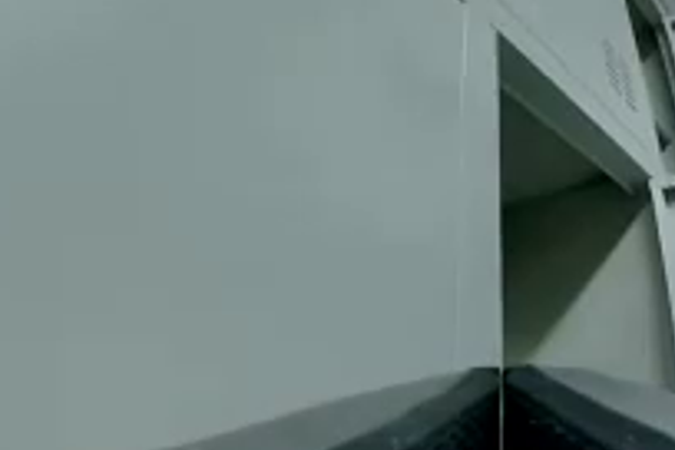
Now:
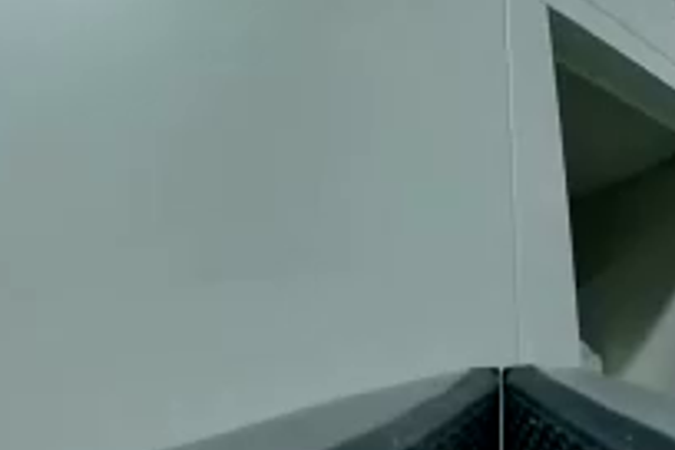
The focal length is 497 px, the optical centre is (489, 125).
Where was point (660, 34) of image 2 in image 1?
[587, 71]
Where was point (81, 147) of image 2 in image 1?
[85, 106]
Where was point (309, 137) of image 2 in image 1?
[291, 125]
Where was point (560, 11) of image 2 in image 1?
[508, 39]
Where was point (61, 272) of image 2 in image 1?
[59, 227]
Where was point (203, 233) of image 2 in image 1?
[194, 203]
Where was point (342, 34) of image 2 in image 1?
[325, 33]
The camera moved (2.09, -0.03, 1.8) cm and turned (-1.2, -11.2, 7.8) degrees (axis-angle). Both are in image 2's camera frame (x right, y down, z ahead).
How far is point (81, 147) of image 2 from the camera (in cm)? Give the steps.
Same point in image 1: (85, 106)
Lens distortion: too large to triangulate
Estimated depth ≈ 9.6 cm
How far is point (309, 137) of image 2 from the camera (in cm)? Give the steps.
Same point in image 1: (291, 125)
Lens distortion: too large to triangulate
Estimated depth ≈ 13.9 cm
